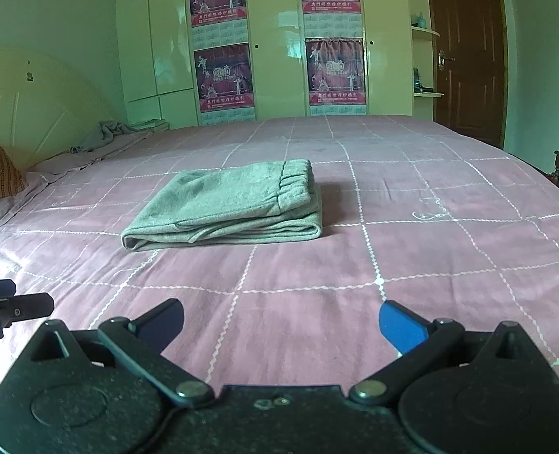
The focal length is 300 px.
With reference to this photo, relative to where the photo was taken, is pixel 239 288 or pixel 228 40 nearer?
pixel 239 288

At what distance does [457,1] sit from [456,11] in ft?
0.331

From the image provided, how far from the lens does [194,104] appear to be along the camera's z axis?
6.154 ft

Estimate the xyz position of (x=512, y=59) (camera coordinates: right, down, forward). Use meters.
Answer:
(2.051, -1.515, 1.796)

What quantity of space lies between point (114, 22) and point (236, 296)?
2.208 m

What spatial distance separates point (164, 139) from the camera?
1203 millimetres

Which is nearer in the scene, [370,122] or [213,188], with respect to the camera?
[213,188]

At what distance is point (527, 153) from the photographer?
1916 mm

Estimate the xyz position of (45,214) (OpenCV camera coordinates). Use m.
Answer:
(-0.604, -0.036, 0.615)

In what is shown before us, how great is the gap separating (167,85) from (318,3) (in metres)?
1.128

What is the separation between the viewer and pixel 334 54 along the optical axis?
67.29 inches

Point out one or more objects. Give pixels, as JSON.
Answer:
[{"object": "cream headboard", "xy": [26, 98]}]

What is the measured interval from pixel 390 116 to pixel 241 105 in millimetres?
1011

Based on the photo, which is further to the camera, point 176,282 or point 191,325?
point 176,282

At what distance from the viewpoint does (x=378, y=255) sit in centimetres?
34.9

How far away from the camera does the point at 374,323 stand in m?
0.253

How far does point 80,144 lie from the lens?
46.48 inches

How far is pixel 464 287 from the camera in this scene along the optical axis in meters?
0.277
